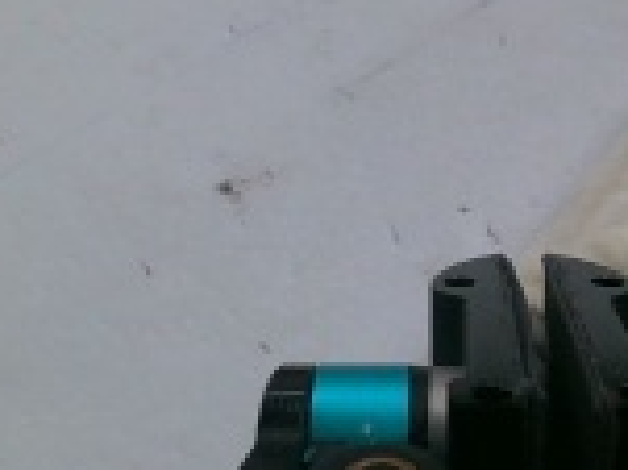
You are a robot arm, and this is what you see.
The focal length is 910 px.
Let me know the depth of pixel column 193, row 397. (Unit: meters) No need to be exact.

0.17 meters

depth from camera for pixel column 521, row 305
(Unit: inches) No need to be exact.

4 inches

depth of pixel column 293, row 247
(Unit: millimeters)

193 millimeters

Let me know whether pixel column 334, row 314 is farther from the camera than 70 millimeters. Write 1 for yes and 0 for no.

1

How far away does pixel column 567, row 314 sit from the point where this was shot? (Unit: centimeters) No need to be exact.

9 centimeters

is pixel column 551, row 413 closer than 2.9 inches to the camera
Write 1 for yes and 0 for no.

0

